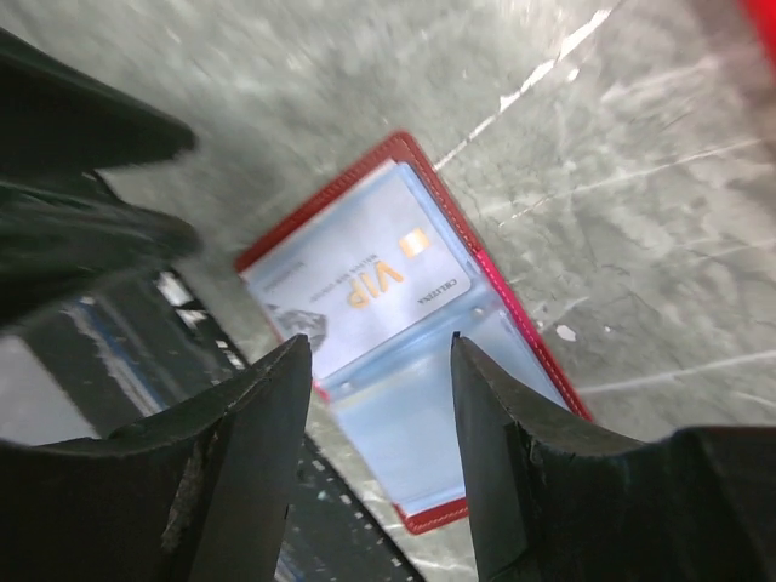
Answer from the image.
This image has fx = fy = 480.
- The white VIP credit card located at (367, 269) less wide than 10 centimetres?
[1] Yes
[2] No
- [1]
